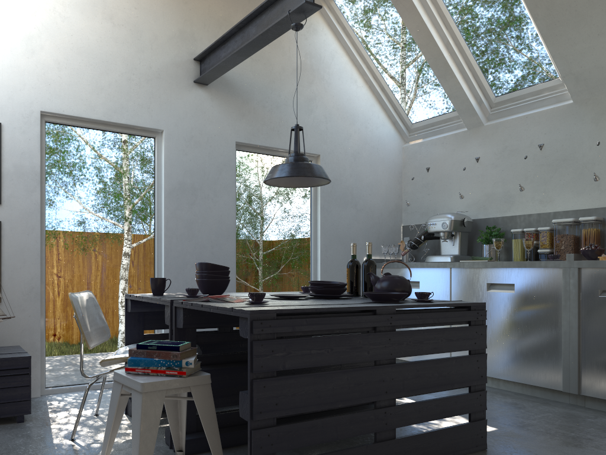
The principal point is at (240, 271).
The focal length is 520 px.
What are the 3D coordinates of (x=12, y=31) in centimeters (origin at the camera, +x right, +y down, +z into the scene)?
(-162, -174, 375)

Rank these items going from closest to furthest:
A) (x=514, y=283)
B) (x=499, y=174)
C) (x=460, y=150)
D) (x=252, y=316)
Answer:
(x=252, y=316) → (x=514, y=283) → (x=499, y=174) → (x=460, y=150)

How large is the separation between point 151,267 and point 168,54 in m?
1.81

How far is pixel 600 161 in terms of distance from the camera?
160 inches

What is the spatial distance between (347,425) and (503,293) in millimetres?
2554

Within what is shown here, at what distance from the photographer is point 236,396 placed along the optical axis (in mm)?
2898

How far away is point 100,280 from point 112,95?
148cm

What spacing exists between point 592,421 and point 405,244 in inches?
104

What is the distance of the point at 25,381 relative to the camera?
321 cm

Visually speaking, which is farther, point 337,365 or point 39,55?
point 39,55

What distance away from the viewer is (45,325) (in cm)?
395

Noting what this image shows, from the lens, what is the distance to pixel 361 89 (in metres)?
5.48

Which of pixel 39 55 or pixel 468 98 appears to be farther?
pixel 468 98

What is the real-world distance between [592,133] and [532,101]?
64cm

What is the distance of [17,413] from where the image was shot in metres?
3.18

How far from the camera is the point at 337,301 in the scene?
9.22ft

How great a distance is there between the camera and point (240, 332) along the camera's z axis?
2134 millimetres

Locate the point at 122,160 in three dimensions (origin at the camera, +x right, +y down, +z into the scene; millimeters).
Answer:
(-947, -911, 4259)

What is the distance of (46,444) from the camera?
2.80m

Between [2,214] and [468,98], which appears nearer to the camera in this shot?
[2,214]

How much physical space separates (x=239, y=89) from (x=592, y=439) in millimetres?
3731

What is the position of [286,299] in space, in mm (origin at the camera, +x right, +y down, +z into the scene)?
(267, 158, 2955)

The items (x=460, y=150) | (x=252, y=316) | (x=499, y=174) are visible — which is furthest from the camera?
(x=460, y=150)
